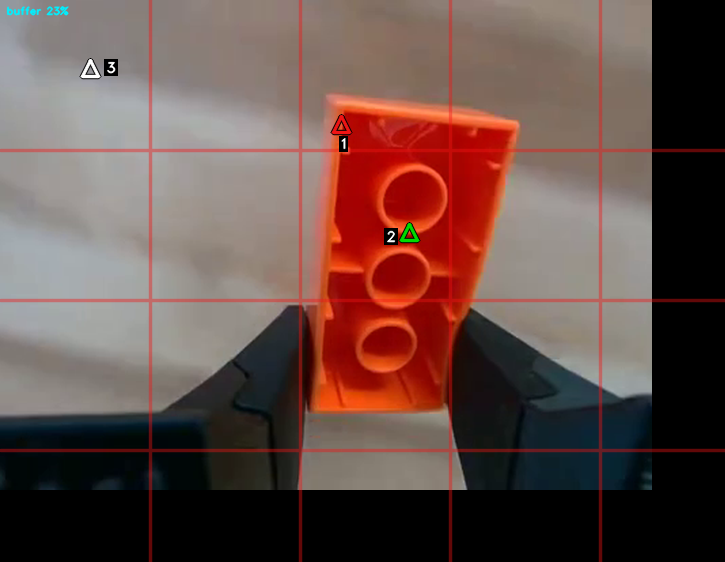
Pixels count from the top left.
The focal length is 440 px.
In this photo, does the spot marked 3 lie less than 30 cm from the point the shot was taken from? Yes.
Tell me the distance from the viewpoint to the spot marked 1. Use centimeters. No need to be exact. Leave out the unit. 7
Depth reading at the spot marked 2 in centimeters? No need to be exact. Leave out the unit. 8
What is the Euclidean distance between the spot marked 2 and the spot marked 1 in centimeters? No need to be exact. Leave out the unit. 2
